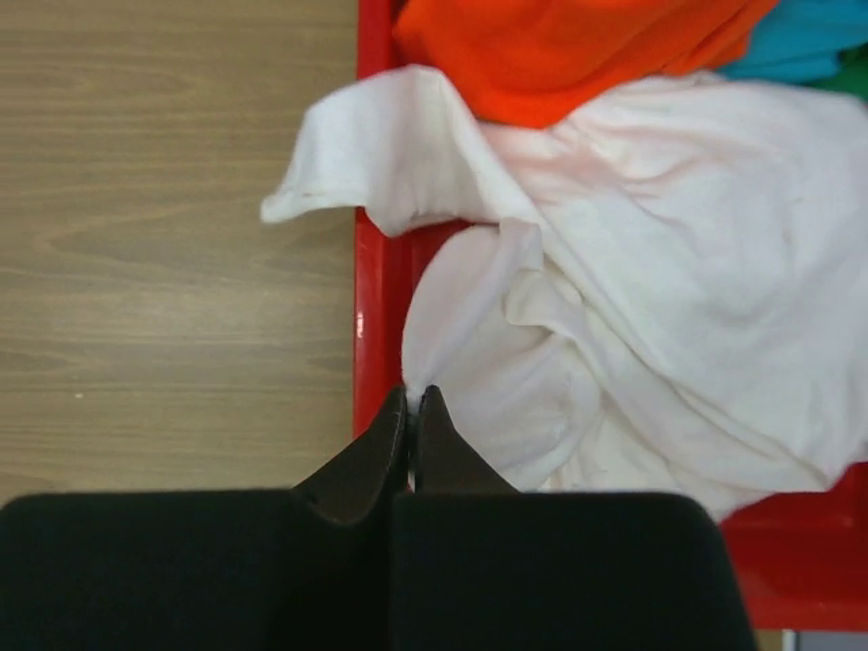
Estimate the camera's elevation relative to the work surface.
The camera is at 31cm.
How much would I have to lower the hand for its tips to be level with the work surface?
I'd estimate 16cm.
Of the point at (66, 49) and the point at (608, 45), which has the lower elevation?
The point at (66, 49) is lower.
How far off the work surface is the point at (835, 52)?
It's 5cm up.
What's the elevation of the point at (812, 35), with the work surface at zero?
It's 6cm up.
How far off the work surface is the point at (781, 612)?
It's 8cm up.
